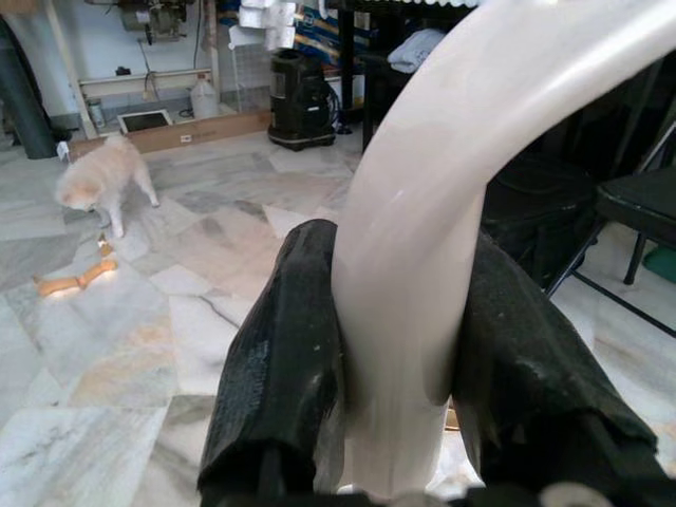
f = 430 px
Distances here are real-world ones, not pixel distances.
Distance of point (616, 326) relative to point (108, 196)? about 1494 millimeters
How much farther from the viewer is point (617, 354) than point (189, 463)? about 225 millimeters
Which is nearer to the camera, would you say: point (100, 375) or point (108, 196)? point (100, 375)
